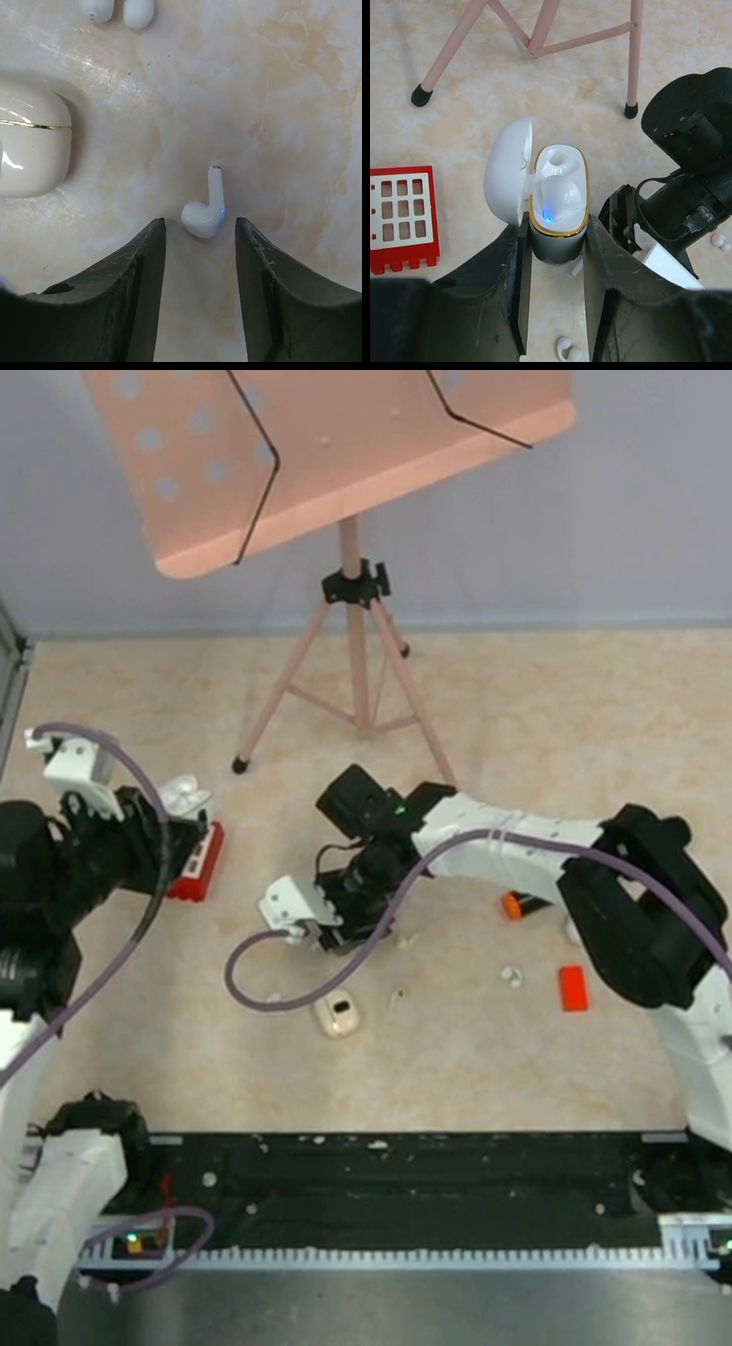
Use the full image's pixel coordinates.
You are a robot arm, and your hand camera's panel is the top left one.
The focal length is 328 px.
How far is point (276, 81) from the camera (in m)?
0.147
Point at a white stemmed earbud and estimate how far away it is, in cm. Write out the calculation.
Pixel: (206, 211)
Edge pixels: (191, 234), (223, 185)
Apparent size = sqrt((223 - 191)^2 + (234 - 185)^2) = 59 px
Physical size: about 2.6 cm
Distance = focal length * physical size / apparent size = 328 * 2.6 / 59 = 14.5 cm
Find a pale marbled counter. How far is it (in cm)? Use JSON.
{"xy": [357, 151], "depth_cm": 15.9}
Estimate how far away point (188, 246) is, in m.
0.156
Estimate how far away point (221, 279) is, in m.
0.162
